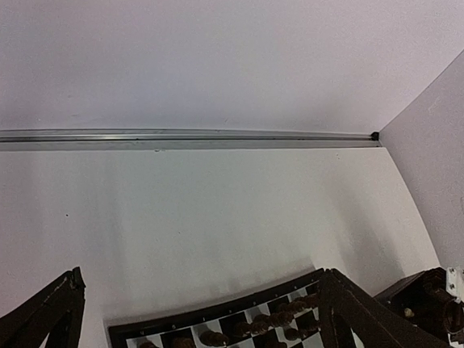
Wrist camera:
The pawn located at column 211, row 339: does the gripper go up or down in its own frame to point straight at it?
It's down in the gripper's frame.
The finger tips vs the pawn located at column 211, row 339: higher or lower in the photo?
In the photo, the finger tips appear higher than the pawn located at column 211, row 339.
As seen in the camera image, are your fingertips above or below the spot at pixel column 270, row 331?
In the camera image, the fingertips are above the spot at pixel column 270, row 331.
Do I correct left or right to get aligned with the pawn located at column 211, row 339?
It's right for the pawn located at column 211, row 339.
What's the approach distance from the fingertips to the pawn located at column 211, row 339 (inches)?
I'd say 2.3 inches.
